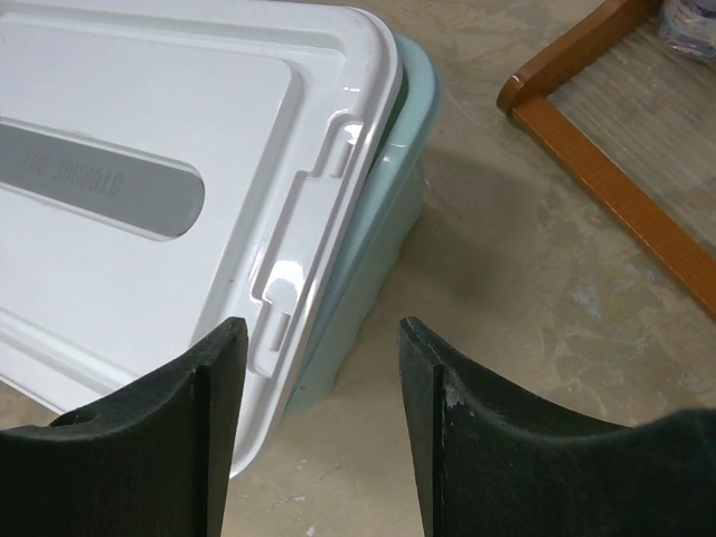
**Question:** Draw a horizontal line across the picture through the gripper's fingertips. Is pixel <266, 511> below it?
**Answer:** yes

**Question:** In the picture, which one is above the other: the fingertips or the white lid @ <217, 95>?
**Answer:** the white lid @ <217, 95>

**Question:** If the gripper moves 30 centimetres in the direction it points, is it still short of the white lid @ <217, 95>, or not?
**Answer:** no

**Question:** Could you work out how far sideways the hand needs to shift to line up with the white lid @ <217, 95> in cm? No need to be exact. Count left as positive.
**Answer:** 5

